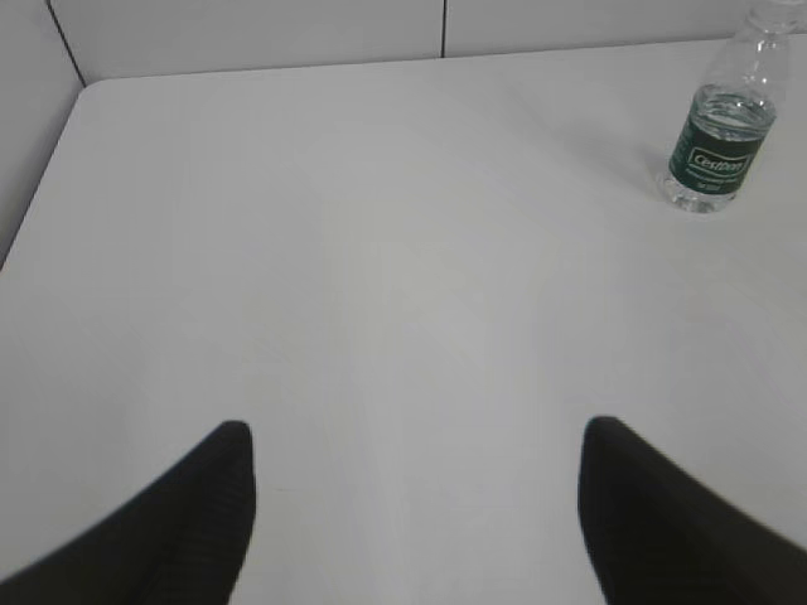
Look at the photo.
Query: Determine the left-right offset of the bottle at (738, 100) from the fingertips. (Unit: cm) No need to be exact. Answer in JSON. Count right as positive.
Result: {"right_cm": 24}
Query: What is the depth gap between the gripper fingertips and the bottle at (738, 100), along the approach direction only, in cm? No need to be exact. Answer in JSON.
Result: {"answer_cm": 38}
